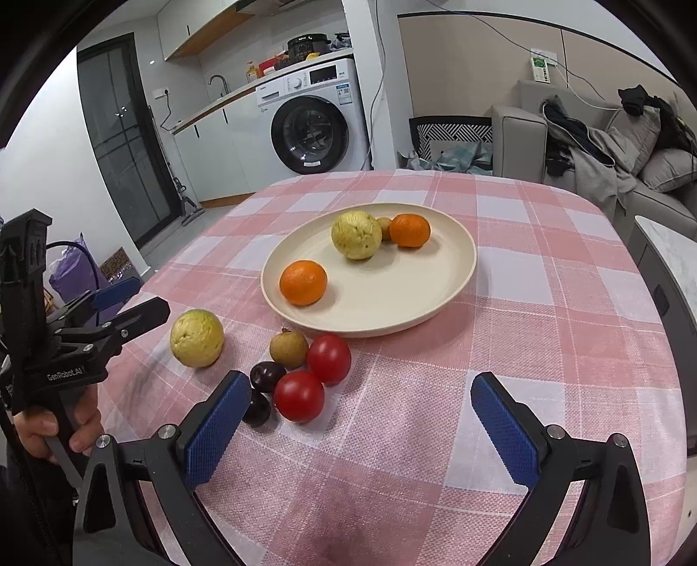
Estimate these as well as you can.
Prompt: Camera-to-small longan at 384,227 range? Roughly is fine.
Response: about 26 cm

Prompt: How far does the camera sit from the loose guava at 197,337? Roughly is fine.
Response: about 18 cm

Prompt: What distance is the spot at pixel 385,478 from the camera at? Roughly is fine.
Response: about 12 cm

